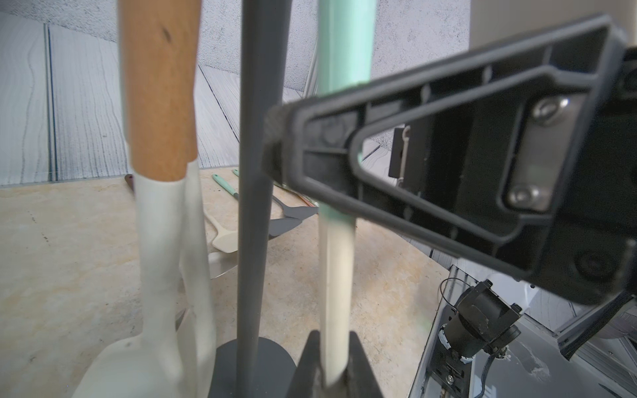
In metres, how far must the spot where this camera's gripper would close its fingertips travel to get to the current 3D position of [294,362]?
0.277

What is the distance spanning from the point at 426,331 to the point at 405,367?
0.105 m

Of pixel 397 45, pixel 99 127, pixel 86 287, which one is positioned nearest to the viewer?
pixel 86 287

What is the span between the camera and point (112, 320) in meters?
0.282

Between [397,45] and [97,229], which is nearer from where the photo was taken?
[97,229]

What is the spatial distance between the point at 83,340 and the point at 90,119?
40.8cm

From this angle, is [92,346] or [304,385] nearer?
[304,385]

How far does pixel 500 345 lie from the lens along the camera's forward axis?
0.375m

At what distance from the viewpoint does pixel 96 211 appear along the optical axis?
1.297 ft

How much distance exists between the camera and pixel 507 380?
43.0 cm

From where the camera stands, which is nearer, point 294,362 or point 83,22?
point 294,362

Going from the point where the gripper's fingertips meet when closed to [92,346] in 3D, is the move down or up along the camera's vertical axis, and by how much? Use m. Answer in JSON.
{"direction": "down", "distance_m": 0.096}

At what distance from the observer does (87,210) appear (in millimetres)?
391

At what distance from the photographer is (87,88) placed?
428mm

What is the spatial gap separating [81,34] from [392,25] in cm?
72.4

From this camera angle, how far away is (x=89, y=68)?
0.422m

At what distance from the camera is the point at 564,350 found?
53.6 centimetres

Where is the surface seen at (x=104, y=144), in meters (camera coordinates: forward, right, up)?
(0.472, -0.472, 0.132)

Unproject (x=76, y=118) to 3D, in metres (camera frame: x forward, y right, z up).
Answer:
(0.429, -0.482, 0.167)

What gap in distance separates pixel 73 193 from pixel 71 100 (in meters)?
0.166

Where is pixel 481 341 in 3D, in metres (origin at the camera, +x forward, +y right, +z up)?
(0.388, 0.270, -0.212)

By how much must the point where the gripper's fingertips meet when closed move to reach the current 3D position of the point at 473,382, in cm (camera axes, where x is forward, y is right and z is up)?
(30.3, 26.5, -23.8)

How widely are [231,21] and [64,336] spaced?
67.0cm

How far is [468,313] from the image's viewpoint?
1.276 feet

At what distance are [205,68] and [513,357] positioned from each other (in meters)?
0.962

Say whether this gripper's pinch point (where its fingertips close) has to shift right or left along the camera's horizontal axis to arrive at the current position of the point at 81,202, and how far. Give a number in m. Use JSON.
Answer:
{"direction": "left", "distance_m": 0.441}

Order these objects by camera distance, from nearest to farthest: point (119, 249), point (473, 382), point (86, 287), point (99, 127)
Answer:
1. point (86, 287)
2. point (119, 249)
3. point (473, 382)
4. point (99, 127)
